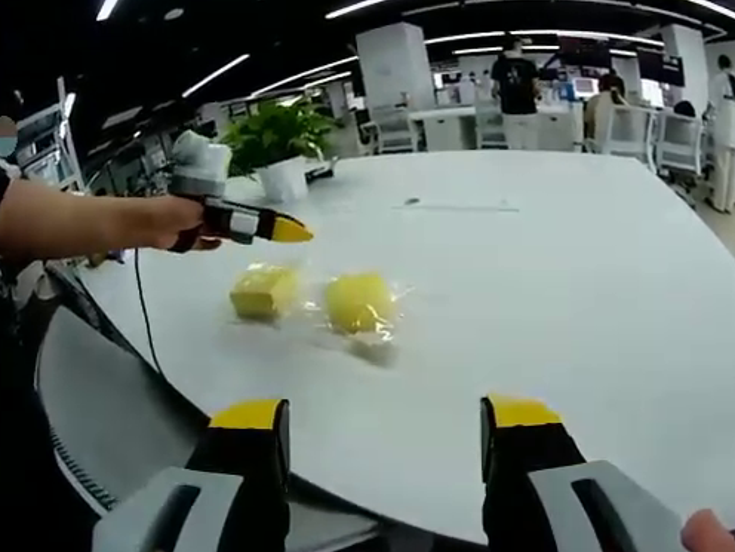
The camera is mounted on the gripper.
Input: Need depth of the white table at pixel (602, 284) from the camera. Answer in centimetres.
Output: It's about 32.3 cm away.
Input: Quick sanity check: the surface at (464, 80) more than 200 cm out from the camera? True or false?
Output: true
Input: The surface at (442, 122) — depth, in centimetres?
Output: Approximately 292.3 cm.
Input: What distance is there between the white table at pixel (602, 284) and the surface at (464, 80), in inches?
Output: I get 228.0 in.
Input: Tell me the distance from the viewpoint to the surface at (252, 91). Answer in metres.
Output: Its depth is about 5.164 m.
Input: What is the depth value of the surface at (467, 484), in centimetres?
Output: The depth is 18.5 cm.
